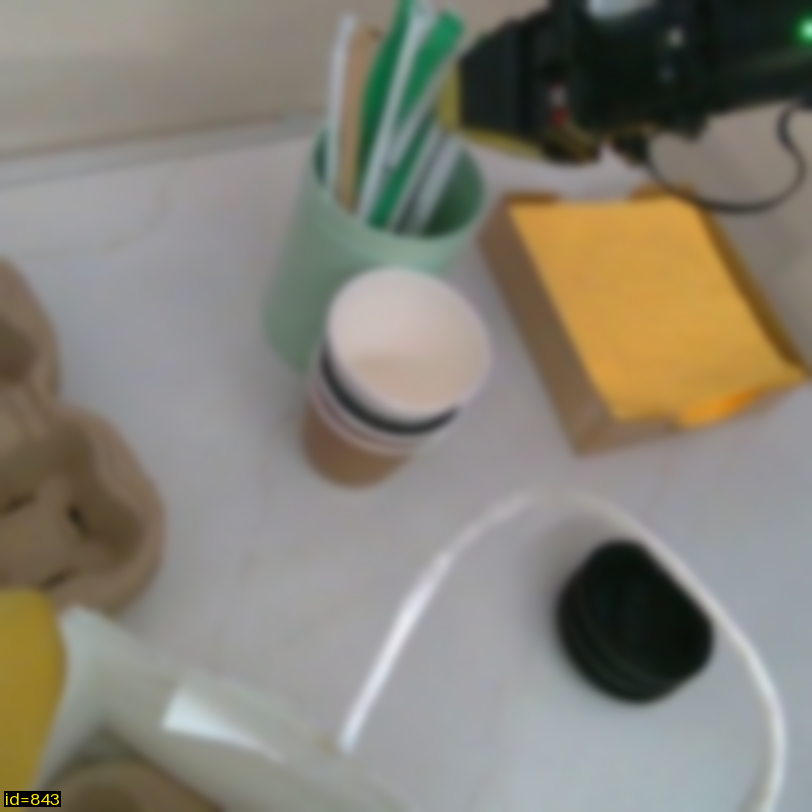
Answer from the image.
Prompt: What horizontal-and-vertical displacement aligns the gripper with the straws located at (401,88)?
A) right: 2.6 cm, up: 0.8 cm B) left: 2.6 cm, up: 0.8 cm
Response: B)

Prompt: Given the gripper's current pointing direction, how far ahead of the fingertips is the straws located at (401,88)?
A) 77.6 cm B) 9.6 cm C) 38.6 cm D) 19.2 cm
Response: C)

